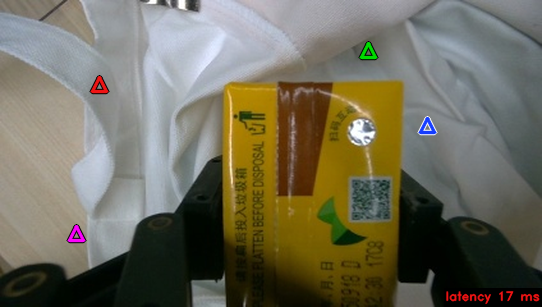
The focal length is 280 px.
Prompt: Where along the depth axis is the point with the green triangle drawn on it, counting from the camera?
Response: 154 millimeters.

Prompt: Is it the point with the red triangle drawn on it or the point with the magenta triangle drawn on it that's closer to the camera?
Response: The point with the red triangle drawn on it.

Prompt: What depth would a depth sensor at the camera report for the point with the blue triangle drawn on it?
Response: 155 millimeters.

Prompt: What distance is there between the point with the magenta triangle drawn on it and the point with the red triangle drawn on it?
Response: 99 millimeters.

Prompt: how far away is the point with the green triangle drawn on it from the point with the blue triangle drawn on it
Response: 54 millimeters.

